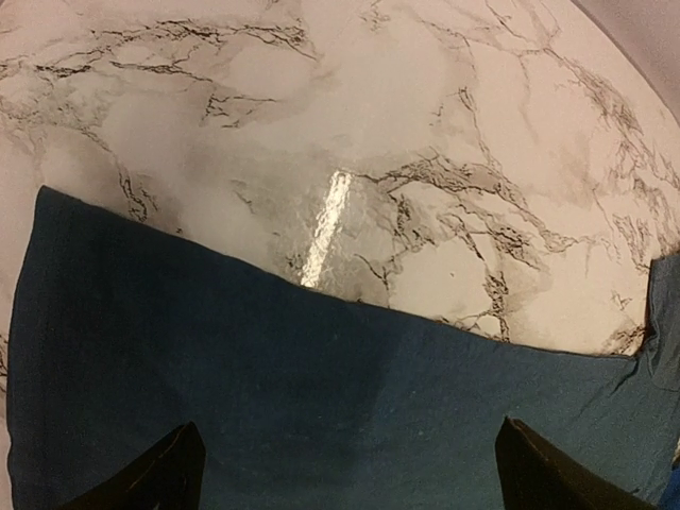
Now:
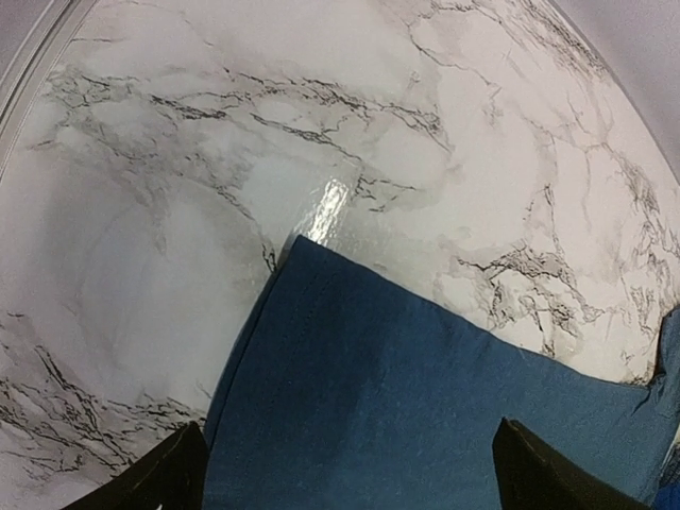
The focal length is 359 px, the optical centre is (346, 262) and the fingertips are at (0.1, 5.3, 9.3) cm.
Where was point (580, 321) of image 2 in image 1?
[541, 250]
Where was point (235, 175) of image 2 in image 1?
[96, 116]
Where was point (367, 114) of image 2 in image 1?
[219, 39]
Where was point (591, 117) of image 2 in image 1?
[523, 21]
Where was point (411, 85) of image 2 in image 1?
[269, 6]
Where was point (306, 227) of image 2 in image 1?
[157, 152]
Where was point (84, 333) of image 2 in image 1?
out of view
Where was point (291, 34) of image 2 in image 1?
out of view
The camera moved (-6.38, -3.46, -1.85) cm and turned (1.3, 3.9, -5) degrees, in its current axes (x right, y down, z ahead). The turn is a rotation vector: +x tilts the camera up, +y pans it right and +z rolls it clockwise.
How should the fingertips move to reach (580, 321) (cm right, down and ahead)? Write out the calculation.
In image 1: (541, 250)
Lens distortion: too large to triangulate
Depth by eye ≈ 21.1 cm
Right of the camera ≈ 16.3 cm
Down from the camera ≈ 4.1 cm
Offset = (right, down, depth) - fingertips = (16.3, 4.1, 21.1) - (0.1, 5.3, 9.3) = (16.2, -1.2, 11.8) cm
Between the fingers? no
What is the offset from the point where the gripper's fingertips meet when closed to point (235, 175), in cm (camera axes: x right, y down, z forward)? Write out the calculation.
In image 1: (96, 116)
Lens distortion: too large to triangulate
Depth by eye ≈ 12.8 cm
Right of the camera ≈ -4.2 cm
Down from the camera ≈ -3.2 cm
Offset = (right, down, depth) - fingertips = (-4.2, -3.2, 12.8) - (0.1, 5.3, 9.3) = (-4.3, -8.5, 3.5) cm
Between the fingers? no
